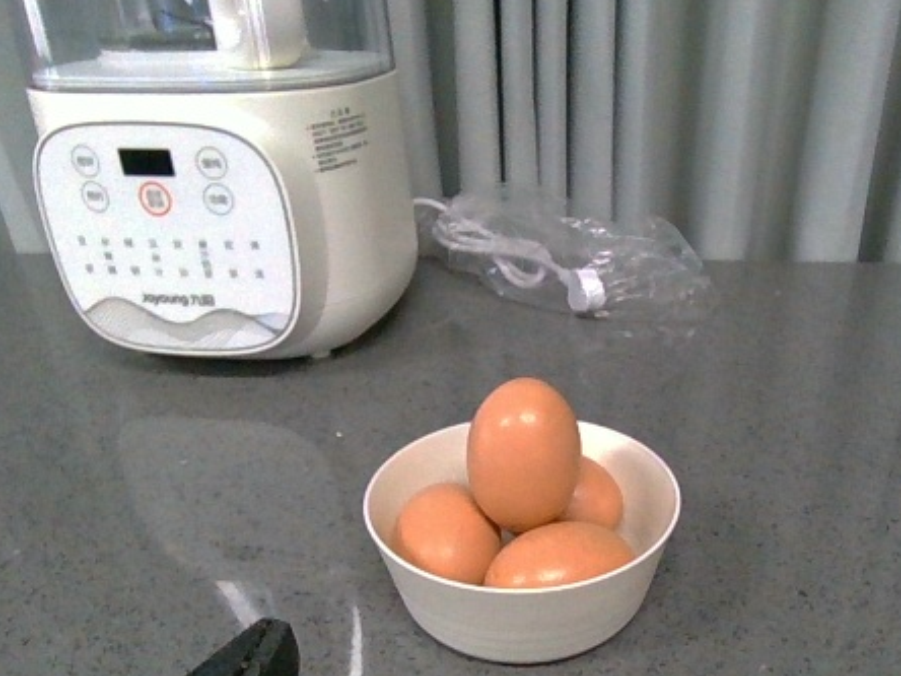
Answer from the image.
Excluding the object nearer the left edge of the view, which one remains, the topmost egg at x=526, y=445 or the appliance at x=220, y=165?
The topmost egg
To bring the topmost egg at x=526, y=445 into the middle of the view after focusing on the appliance at x=220, y=165, should I tell the operator to pan right or left?
Right
Picture a shutter sliding up over the image from the bottom. Which gets covered first: the topmost egg at x=526, y=445 or the appliance at x=220, y=165?
The topmost egg
